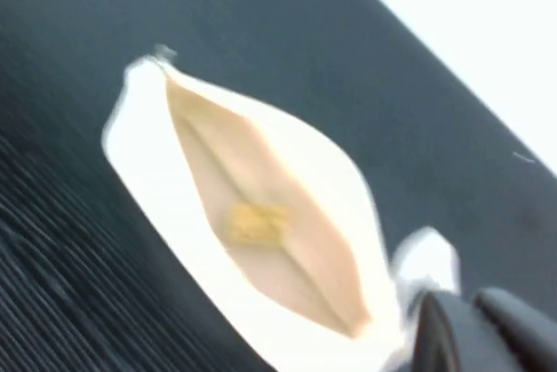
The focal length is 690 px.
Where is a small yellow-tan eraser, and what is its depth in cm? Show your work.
Pixel: (255, 223)
Endpoints: (229, 220), (284, 226)
Apparent size = √((284 - 229)² + (226 - 220)²) = 55 px
Actual size ≈ 3.5 cm
Depth = focal length · actual size / apparent size = 690 · 3.5 / 55 = 43.9 cm
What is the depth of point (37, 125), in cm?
43.9
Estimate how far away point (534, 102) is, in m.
0.476
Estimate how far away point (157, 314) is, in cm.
41.6
